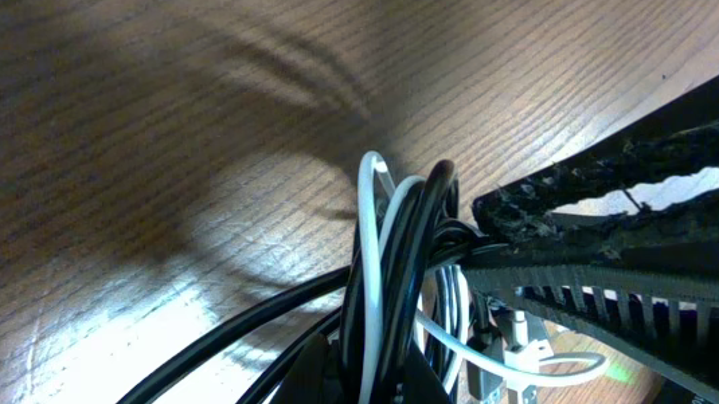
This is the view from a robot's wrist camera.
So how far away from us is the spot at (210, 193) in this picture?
12.4 cm.
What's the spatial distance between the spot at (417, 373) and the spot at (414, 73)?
11.5 cm.
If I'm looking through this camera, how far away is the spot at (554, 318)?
11.3 cm.
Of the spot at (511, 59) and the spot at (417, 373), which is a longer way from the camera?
The spot at (511, 59).
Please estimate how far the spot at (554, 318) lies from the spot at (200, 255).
9.8 cm.
